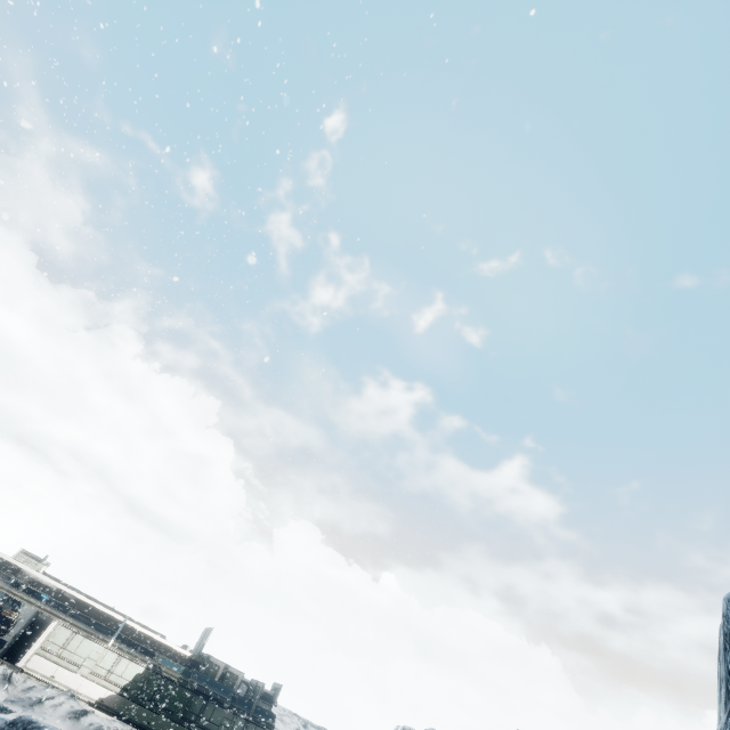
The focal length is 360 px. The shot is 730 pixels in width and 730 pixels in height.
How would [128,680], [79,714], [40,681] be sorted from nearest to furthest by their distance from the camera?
[79,714], [40,681], [128,680]

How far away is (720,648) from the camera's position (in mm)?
17406

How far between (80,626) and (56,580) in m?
7.67

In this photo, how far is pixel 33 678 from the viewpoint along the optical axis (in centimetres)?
2377

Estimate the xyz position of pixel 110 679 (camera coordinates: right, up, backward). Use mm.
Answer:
(-17756, -21887, -25422)

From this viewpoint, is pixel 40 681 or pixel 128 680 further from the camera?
pixel 128 680

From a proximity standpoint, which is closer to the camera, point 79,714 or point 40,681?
point 79,714

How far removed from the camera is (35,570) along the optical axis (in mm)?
29062

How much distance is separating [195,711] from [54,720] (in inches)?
386

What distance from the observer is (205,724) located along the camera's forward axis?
2669cm

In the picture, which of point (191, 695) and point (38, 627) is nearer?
point (38, 627)

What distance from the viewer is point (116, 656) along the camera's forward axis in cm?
2614

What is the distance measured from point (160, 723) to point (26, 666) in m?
9.62

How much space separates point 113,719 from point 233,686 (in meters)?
8.62

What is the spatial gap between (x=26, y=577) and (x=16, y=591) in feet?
6.80

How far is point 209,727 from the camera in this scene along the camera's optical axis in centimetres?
2672

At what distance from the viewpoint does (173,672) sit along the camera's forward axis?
27.7m

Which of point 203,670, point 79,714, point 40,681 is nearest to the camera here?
point 79,714

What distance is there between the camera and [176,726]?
25.9 metres

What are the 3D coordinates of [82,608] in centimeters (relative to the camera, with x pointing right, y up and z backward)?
(-2175, -1876, -2812)

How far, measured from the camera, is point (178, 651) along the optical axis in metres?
30.0

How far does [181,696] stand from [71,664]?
25.9ft

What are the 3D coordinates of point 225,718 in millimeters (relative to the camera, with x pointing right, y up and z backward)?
(-10485, -26492, -27391)
